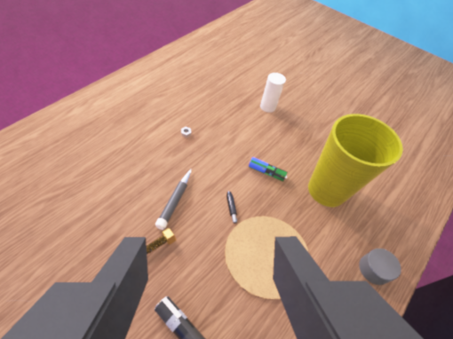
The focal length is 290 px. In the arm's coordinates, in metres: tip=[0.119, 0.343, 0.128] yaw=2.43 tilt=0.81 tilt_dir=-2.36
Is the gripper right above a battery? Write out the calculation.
Battery: at (184, 329)
Spot straight below the gripper: (197, 316)
Offset right in the image ~ -0.012 m
Offset up in the image ~ -0.013 m
Image right, in the arm's axes = (cos(yaw), sin(yaw)) = (cos(2.43), sin(2.43)) = (-0.757, 0.653)
Image up, in the arm's axes = (-sin(yaw), cos(yaw)) = (-0.653, -0.757)
Move = offset right * image right + offset up * image up = -0.012 * (-0.757, 0.653) + (-0.013) * (-0.653, -0.757) = (0.018, 0.002) m
Goal = tip + move = (0.119, 0.343) + (0.018, 0.002) = (0.137, 0.345) m
Distance to move = sqrt(0.018**2 + 0.002**2) = 0.018 m
Lined up (within 0.02 m)? 0.018 < 0.02, so yes
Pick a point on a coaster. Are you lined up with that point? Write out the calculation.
Coaster: at (256, 254)
Spot straight below the gripper: (197, 316)
Offset right in the image ~ 0.064 m
Offset up in the image ~ 0.065 m
Image right, in the arm's axes = (cos(yaw), sin(yaw)) = (cos(2.43), sin(2.43)) = (-0.757, 0.653)
Image up, in the arm's axes = (-sin(yaw), cos(yaw)) = (-0.653, -0.757)
Move = offset right * image right + offset up * image up = 0.064 * (-0.757, 0.653) + 0.065 * (-0.653, -0.757) = (-0.091, -0.007) m
Goal = tip + move = (0.119, 0.343) + (-0.091, -0.007) = (0.028, 0.336) m
Distance to move = sqrt((-0.091)**2 + (-0.007)**2) = 0.091 m
Lined up (within 0.02 m)? 0.091 >= 0.02, so no
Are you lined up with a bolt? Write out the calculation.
Bolt: at (162, 240)
Spot straight below the gripper: (197, 316)
Offset right in the image ~ -0.040 m
Offset up in the image ~ 0.076 m
Image right, in the arm's axes = (cos(yaw), sin(yaw)) = (cos(2.43), sin(2.43)) = (-0.757, 0.653)
Image up, in the arm's axes = (-sin(yaw), cos(yaw)) = (-0.653, -0.757)
Move = offset right * image right + offset up * image up = -0.040 * (-0.757, 0.653) + 0.076 * (-0.653, -0.757) = (-0.019, -0.084) m
Goal = tip + move = (0.119, 0.343) + (-0.019, -0.084) = (0.100, 0.259) m
Distance to move = sqrt((-0.019)**2 + (-0.084)**2) = 0.086 m
Lined up (within 0.02 m)? 0.086 >= 0.02, so no
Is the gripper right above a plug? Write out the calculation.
Plug: at (232, 207)
Spot straight below the gripper: (197, 316)
Offset right in the image ~ 0.039 m
Offset up in the image ~ 0.122 m
Image right, in the arm's axes = (cos(yaw), sin(yaw)) = (cos(2.43), sin(2.43)) = (-0.757, 0.653)
Image up, in the arm's axes = (-sin(yaw), cos(yaw)) = (-0.653, -0.757)
Move = offset right * image right + offset up * image up = 0.039 * (-0.757, 0.653) + 0.122 * (-0.653, -0.757) = (-0.109, -0.067) m
Goal = tip + move = (0.119, 0.343) + (-0.109, -0.067) = (0.010, 0.276) m
Distance to move = sqrt((-0.109)**2 + (-0.067)**2) = 0.128 m
Lined up (within 0.02 m)? 0.128 >= 0.02, so no
